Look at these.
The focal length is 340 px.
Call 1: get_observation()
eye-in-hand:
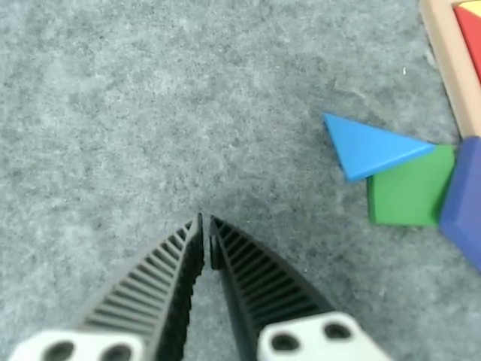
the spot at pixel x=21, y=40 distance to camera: 6 inches
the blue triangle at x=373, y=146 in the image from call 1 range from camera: 5 inches
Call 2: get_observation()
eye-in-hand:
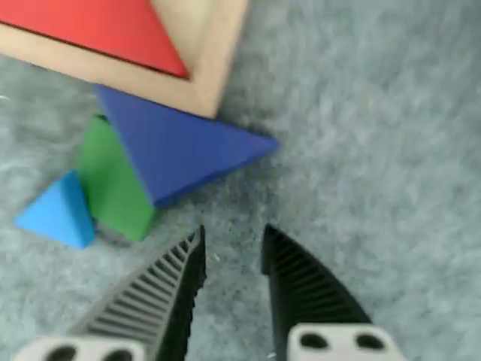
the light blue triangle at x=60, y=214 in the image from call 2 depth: 4 inches
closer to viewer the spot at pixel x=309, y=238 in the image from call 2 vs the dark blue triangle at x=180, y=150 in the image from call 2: the dark blue triangle at x=180, y=150 in the image from call 2
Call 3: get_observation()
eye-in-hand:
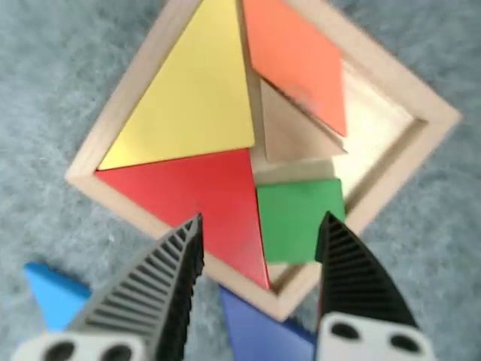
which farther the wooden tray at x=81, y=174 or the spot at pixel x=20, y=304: the spot at pixel x=20, y=304
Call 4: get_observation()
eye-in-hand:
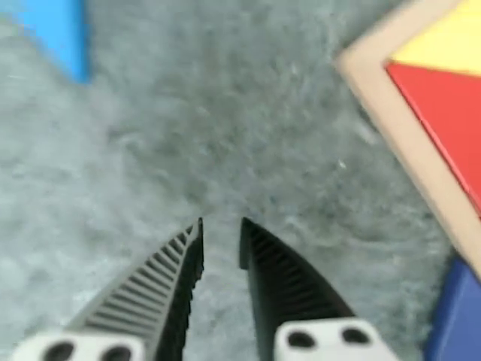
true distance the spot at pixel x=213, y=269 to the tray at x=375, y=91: 3 inches
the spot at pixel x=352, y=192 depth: 5 inches
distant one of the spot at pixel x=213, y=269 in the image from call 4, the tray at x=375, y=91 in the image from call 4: the spot at pixel x=213, y=269 in the image from call 4
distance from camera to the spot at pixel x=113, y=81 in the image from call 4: 5 inches
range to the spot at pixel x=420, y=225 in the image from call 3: 6 inches
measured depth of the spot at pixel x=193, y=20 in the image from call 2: 4 inches
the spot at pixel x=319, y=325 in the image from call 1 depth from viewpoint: 3 inches
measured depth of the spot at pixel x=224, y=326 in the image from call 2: 5 inches
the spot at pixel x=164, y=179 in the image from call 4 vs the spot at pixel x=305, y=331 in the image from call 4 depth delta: 2 inches
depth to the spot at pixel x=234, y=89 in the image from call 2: 4 inches
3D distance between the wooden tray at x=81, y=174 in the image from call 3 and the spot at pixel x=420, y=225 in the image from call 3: 6 inches
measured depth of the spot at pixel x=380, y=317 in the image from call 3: 3 inches
